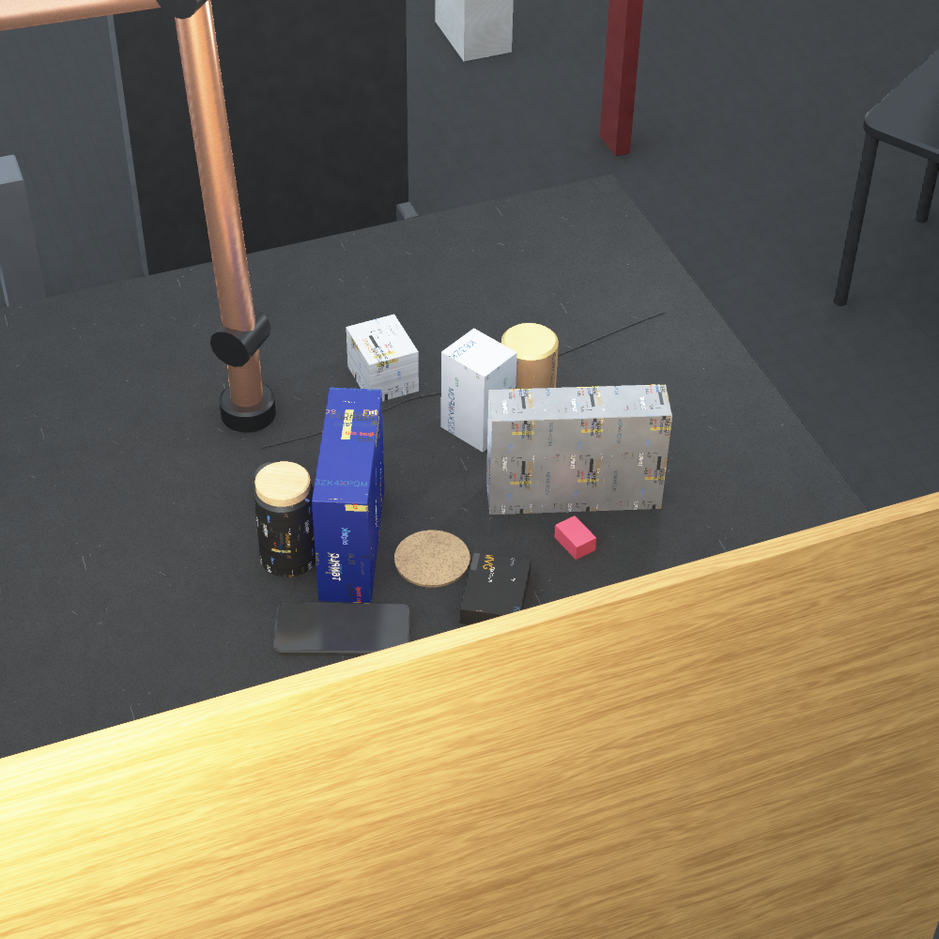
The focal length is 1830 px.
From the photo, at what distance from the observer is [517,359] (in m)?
2.349

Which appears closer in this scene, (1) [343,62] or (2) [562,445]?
(2) [562,445]

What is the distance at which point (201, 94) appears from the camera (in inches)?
81.15

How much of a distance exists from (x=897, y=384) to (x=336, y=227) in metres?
1.252

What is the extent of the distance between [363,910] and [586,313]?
3.290 ft

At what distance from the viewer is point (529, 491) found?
226.8 centimetres

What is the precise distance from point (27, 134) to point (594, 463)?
2579 millimetres

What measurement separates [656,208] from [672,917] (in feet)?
7.665

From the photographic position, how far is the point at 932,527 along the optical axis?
5.951ft

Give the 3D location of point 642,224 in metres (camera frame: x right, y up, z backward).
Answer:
(0.259, 0.365, -2.735)

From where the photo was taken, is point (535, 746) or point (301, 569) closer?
point (535, 746)

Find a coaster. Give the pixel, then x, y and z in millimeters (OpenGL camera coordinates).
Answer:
[432,559], at (-45, -109, -2232)

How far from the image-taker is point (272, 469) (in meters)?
2.151

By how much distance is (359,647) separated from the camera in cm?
212.4

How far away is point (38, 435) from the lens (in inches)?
94.03

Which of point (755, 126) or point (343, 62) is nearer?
point (343, 62)

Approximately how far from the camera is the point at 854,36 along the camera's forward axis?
4.748 m

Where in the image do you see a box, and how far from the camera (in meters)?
(577, 449), 2.223 meters

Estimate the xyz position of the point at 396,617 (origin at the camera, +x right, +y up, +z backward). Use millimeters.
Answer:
(-86, -174, -2158)
